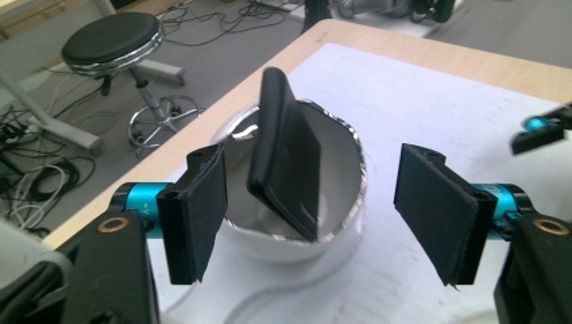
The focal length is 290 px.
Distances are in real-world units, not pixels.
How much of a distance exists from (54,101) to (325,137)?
6.328 feet

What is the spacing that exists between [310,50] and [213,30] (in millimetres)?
1624

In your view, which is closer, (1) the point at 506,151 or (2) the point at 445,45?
(1) the point at 506,151

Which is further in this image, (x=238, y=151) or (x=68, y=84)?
(x=68, y=84)

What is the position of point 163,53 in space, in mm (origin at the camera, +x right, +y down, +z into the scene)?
(-755, -671, 1799)

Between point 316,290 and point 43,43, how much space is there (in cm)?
170.2

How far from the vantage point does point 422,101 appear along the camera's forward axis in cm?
38.4

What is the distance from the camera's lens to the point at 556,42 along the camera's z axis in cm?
138.7

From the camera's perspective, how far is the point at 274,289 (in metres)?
0.247

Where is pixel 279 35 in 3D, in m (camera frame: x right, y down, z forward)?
(-0.039, -0.763, 1.766)

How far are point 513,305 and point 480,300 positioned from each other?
0.210 meters

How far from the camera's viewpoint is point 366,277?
0.253 metres

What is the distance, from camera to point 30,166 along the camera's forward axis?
1303mm

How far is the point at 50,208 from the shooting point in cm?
114.0

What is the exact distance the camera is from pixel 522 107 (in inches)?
14.08

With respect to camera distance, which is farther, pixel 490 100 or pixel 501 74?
pixel 501 74

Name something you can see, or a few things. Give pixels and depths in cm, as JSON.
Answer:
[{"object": "white bowl", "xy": [343, 203], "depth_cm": 26.8}, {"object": "wallet", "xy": [286, 169], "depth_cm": 19.8}]

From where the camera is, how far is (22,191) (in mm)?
1199
